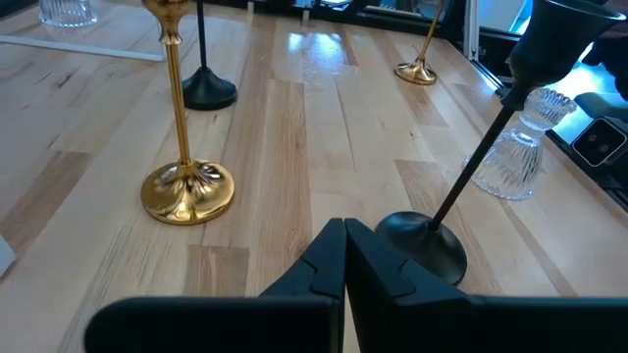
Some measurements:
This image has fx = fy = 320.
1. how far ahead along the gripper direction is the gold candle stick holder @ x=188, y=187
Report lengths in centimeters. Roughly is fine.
12
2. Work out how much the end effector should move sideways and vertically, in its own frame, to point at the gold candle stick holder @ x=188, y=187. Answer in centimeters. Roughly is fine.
left by 10 and down by 3
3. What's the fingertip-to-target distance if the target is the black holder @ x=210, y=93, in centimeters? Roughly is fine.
29
